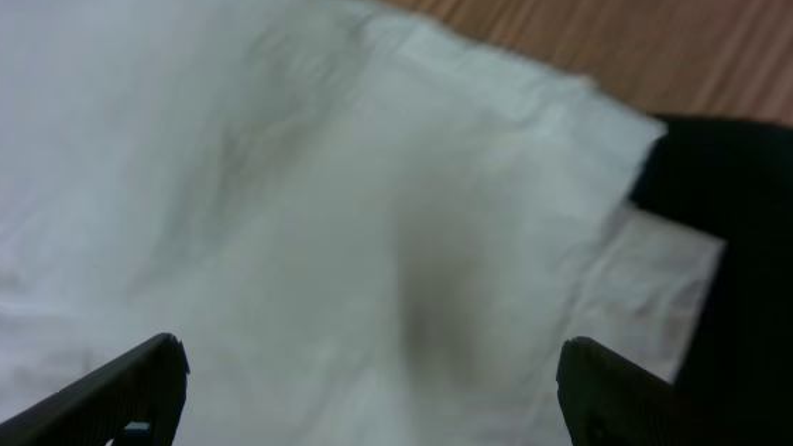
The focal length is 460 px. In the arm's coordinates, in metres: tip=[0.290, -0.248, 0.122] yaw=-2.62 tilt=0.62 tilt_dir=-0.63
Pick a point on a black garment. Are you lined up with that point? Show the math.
Black garment: pixel (734, 175)
Where the gripper would land if it went straight down: (440, 307)
Gap right in the image ≈ 0.118 m
Gap up in the image ≈ 0.055 m
Image right, in the arm's axes = (cos(yaw), sin(yaw)) = (cos(-2.62), sin(-2.62)) = (-0.867, -0.498)
Image up, in the arm's axes = (-sin(yaw), cos(yaw)) = (0.498, -0.867)
Move = gap right × image right + gap up × image up = 0.118 × (-0.867, -0.498) + 0.055 × (0.498, -0.867) = (-0.075, -0.106) m
Goal = tip + move = (0.290, -0.248) + (-0.075, -0.106) = (0.215, -0.354) m
Distance to move = √((-0.075)² + (-0.106)²) = 0.130 m
Lined up (within 0.02 m)? 0.130 ≥ 0.02, so no
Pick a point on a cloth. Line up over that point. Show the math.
Cloth: pixel (244, 168)
Where the gripper would land if it went straight down: (440, 307)
Gap right in the image ≈ -0.095 m
Gap up in the image ≈ 0.064 m
Image right, in the arm's axes = (cos(yaw), sin(yaw)) = (cos(-2.62), sin(-2.62)) = (-0.867, -0.498)
Image up, in the arm's axes = (-sin(yaw), cos(yaw)) = (0.498, -0.867)
Move = gap right × image right + gap up × image up = -0.095 × (-0.867, -0.498) + 0.064 × (0.498, -0.867) = (0.114, -0.008) m
Goal = tip + move = (0.290, -0.248) + (0.114, -0.008) = (0.404, -0.256) m
Distance to move = √(0.114² + (-0.008)²) = 0.114 m
Lined up to begin with (within 0.02 m)? 0.114 ≥ 0.02, so no
